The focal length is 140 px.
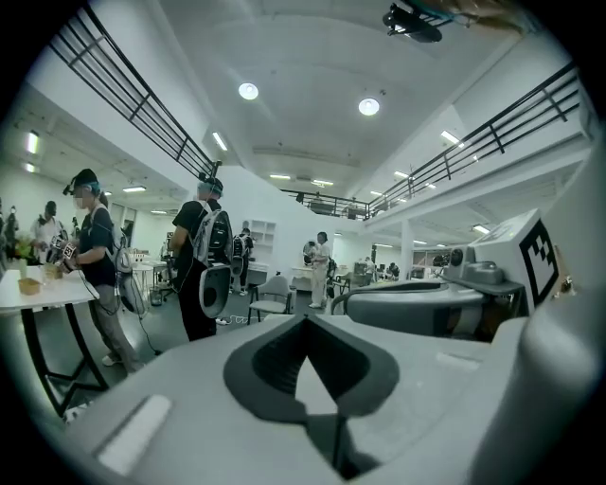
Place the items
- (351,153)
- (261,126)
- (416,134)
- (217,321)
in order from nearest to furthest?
(217,321) → (416,134) → (261,126) → (351,153)

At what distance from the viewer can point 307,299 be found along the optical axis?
330.4 centimetres

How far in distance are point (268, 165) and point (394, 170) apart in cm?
619.4

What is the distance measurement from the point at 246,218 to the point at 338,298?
310.6 cm

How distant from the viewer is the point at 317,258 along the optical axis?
3.090 metres

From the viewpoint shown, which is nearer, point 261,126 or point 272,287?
point 272,287

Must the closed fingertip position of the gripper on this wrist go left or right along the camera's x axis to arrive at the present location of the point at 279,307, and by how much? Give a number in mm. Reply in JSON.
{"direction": "left", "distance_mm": 299}

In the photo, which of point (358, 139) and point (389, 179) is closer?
point (358, 139)

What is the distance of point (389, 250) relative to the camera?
6191 millimetres

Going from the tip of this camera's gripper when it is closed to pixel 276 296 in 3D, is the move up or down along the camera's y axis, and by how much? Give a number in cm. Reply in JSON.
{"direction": "down", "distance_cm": 75.7}

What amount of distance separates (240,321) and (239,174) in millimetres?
3896

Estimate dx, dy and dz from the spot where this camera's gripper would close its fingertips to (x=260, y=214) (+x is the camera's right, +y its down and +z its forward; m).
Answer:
(-1.171, -0.857, 3.601)

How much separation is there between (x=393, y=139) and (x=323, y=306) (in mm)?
5680

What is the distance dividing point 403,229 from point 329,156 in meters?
4.632

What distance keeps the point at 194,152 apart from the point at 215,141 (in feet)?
8.849

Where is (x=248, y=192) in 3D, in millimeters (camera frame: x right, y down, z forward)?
(-1566, -1457, 3756)

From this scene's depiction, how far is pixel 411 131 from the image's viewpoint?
2995 mm

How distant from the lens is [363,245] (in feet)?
20.730

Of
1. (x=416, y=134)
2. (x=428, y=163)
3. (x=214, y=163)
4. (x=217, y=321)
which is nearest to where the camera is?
(x=217, y=321)

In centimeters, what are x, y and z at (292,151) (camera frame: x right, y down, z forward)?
(-54.9, -423.3, 580.6)

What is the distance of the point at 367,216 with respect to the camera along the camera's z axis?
222.54 inches

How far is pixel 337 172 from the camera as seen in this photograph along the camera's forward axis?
689.7 centimetres

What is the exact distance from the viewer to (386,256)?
6.169 meters

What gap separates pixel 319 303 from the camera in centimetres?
310.3

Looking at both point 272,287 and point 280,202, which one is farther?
point 280,202

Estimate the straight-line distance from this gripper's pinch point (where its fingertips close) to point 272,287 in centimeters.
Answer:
190.0

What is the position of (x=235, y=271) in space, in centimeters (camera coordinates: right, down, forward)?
(-148.8, 58.3, 289.5)
